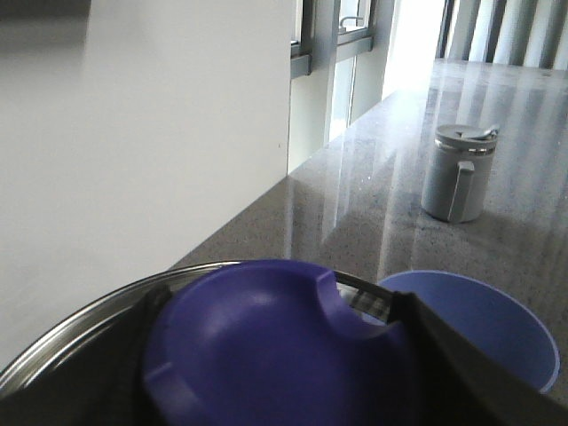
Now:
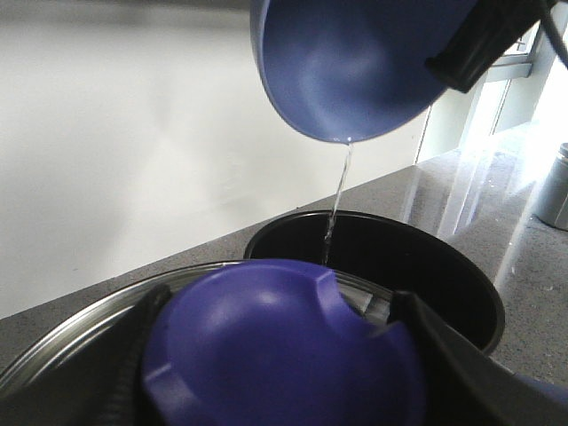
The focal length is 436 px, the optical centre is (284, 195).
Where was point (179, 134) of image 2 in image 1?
out of view
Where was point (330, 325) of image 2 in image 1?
moved
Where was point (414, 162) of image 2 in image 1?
[287, 173]
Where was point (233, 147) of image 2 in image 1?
[10, 242]
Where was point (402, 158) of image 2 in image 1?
[274, 171]
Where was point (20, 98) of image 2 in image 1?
out of view
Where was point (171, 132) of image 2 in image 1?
out of view
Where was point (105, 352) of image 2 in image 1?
on the gripper
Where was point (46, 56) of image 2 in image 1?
out of view
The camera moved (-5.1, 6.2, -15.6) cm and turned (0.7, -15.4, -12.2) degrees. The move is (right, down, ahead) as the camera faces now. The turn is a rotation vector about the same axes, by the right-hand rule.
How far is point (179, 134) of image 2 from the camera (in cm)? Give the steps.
Same point in image 1: out of view, so can't triangulate
Depth ≈ 45.7 cm
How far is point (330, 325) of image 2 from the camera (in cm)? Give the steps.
Same point in image 1: it moved, so can't triangulate
Depth ≈ 9.5 cm
